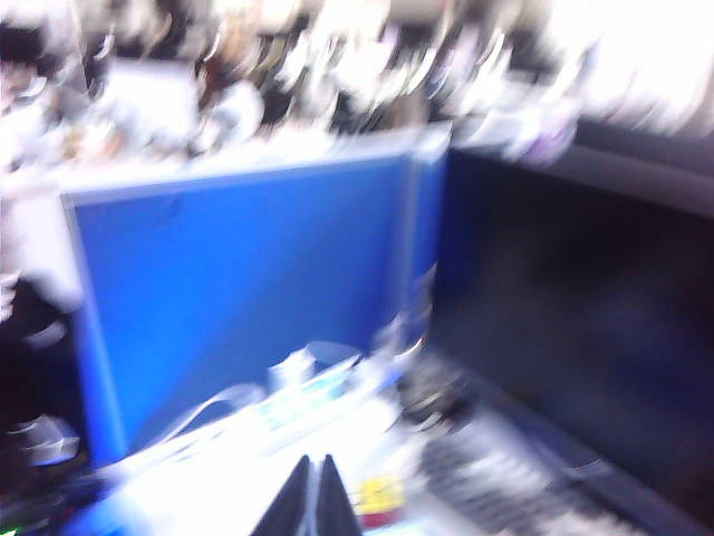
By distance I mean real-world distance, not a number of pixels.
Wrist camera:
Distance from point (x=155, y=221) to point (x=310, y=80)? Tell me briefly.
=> The distance is about 75.5 inches.
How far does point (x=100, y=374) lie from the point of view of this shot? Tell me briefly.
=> It's roughly 29.7 inches from the lens.
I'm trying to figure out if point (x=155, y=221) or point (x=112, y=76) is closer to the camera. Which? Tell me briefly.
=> Point (x=155, y=221) is nearer the lens.
